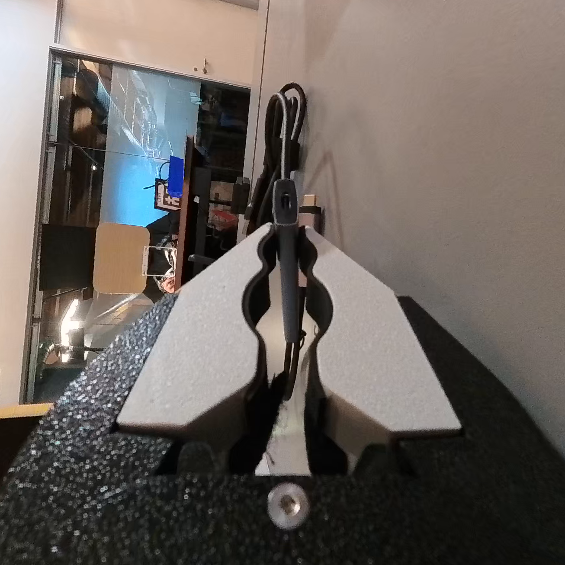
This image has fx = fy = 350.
I need to know which is nearer the camera, the dark hub located at [285, 208] or pixel [250, 367]. Tell me briefly.
Pixel [250, 367] sits closer.
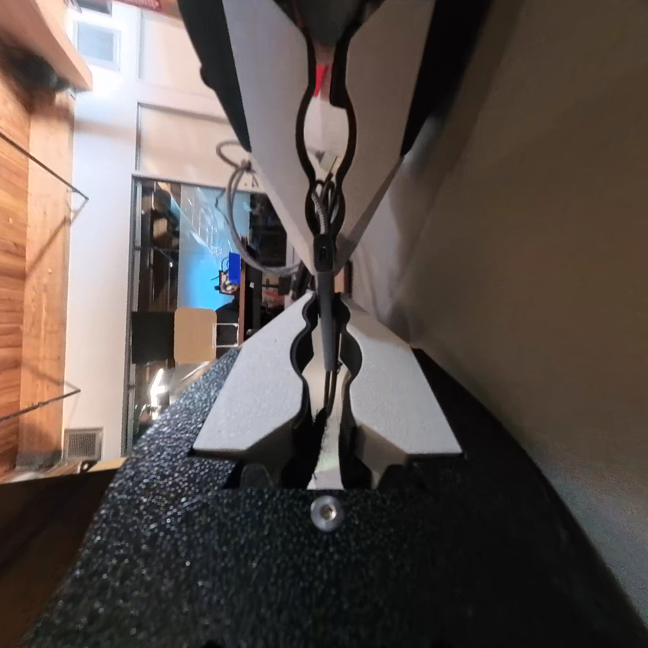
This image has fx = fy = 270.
I need to know which is nearer the camera, the wood-panelled wall located at [21, 280] or the slim grey hub located at [327, 336]. Tell me briefly.
The slim grey hub sits closer.
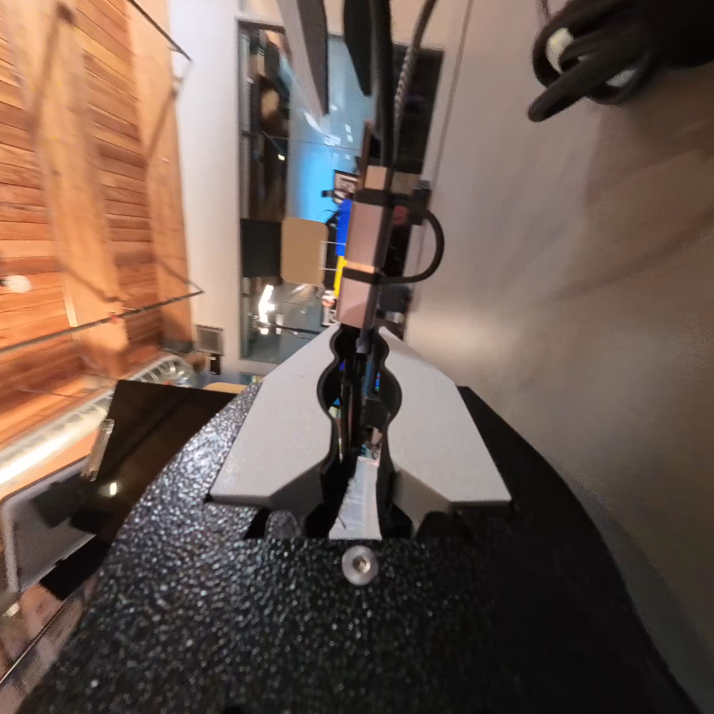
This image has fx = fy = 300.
I need to know which is nearer the camera, the silver hub located at [363, 247] or the table located at [541, 270]. Tell me briefly.
The silver hub sits closer.
